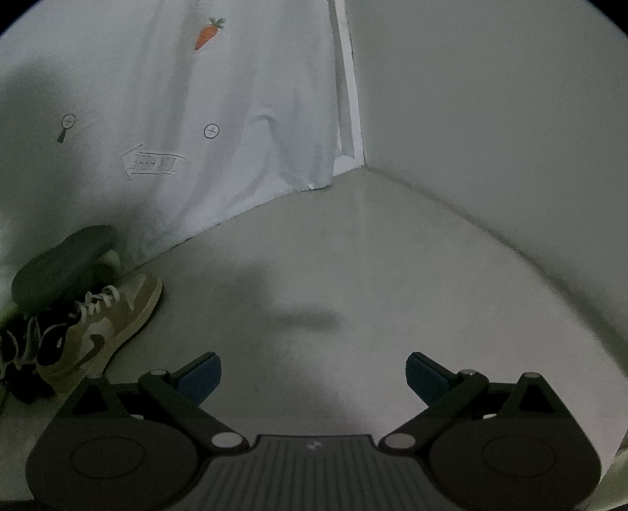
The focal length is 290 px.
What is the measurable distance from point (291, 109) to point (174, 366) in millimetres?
494

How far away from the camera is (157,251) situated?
1.746 feet

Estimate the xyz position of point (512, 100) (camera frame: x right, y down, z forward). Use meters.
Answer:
(0.269, -0.252, 0.269)

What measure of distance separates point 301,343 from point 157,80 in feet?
1.59

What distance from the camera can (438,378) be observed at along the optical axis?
99 mm

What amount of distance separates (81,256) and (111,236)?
0.331 feet

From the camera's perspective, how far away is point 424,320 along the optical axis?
1.054ft

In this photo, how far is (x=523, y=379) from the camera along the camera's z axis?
7.6cm

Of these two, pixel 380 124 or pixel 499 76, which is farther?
pixel 380 124

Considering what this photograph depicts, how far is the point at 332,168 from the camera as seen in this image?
23.67 inches

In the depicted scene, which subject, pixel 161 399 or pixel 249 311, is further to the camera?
pixel 249 311

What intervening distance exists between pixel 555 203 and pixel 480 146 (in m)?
0.15

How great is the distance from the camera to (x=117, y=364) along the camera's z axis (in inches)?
13.43

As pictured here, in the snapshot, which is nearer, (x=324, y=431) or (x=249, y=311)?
(x=324, y=431)

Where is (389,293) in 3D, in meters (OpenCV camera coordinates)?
(0.094, 0.010, 0.361)

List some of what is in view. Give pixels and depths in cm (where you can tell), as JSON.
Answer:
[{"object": "dark slipper", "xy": [62, 263]}, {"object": "carrot-print sheet", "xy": [196, 118], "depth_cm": 43.0}, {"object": "grey floor", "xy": [353, 275], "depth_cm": 39.6}, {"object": "tan sneaker", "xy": [102, 326], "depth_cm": 31.7}]

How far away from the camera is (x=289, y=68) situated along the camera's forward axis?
17.35 inches

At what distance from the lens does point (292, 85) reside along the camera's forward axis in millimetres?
465
